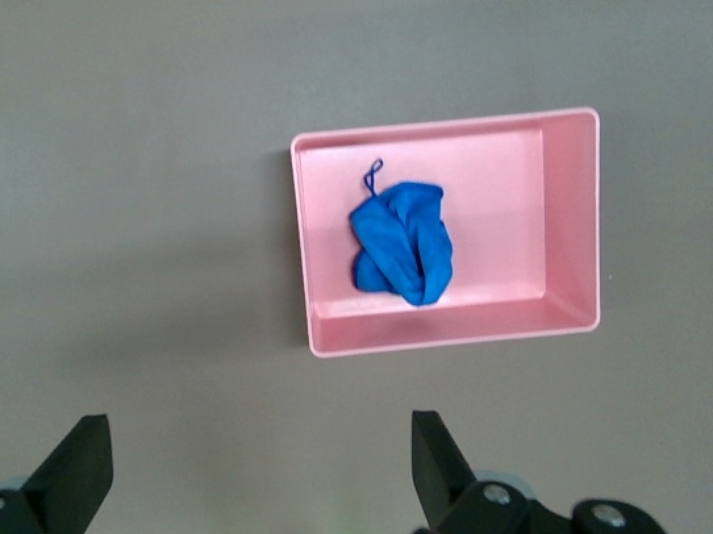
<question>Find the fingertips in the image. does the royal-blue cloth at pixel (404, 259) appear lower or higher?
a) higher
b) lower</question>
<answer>a</answer>
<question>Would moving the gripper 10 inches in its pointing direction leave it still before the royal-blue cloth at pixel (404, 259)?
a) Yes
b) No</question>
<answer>a</answer>
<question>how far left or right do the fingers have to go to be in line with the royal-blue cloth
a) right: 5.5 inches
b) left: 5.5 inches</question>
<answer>a</answer>
